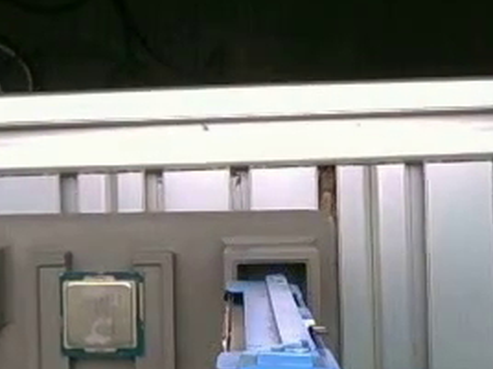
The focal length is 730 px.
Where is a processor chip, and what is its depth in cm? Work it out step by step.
Position in the image: (102, 301)
Edge pixels: (101, 274), (101, 355)
Size in pixels = 355 − 274 = 81 px
Physical size ≈ 3.6 cm
Distance = focal length × physical size / size in pixels = 730 × 3.6 / 81 = 32.4 cm
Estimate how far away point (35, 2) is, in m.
1.18
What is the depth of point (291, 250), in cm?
29.8
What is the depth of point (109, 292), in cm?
31.9
